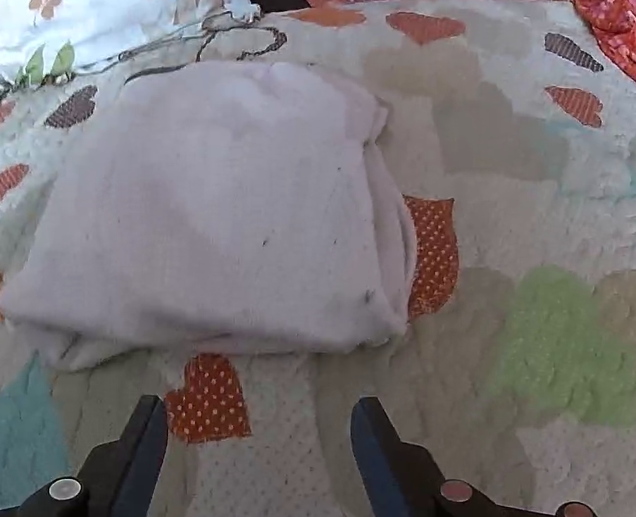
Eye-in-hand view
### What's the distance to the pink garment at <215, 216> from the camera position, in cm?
~19.7 cm

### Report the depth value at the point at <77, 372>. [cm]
~19.1 cm

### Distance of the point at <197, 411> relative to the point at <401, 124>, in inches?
~9.6 in

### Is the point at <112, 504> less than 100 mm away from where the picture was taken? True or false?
true

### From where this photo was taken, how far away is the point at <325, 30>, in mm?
~418 mm

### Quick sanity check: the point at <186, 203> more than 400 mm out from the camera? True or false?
false

